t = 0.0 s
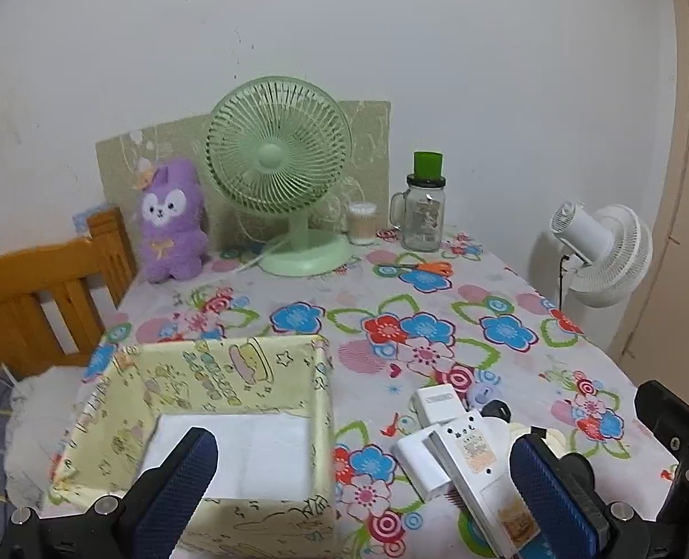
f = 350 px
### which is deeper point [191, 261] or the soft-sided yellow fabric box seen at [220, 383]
Point [191, 261].

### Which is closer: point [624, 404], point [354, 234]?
Point [624, 404].

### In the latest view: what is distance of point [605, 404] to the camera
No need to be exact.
30 cm.

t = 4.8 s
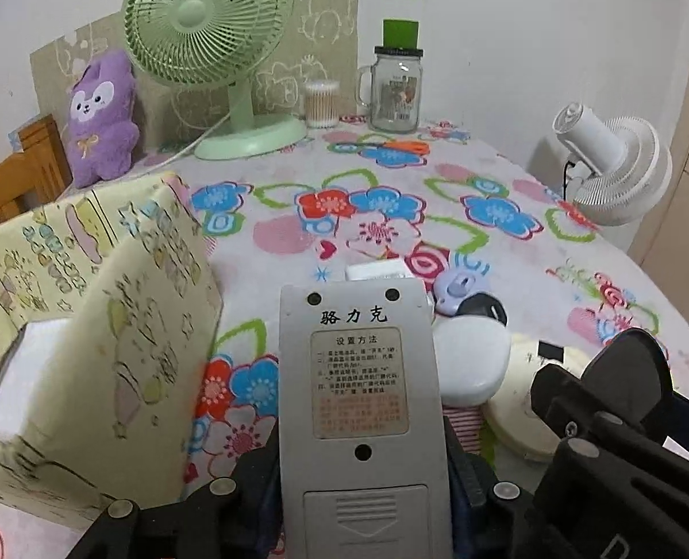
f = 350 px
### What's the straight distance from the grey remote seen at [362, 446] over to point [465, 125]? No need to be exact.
74 cm.

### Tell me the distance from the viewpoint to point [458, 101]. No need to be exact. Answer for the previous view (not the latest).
67 cm.

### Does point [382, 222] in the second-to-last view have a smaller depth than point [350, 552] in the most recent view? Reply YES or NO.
NO.

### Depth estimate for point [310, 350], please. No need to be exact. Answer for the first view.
29 cm.

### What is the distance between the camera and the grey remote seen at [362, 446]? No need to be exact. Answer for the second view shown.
8 cm.

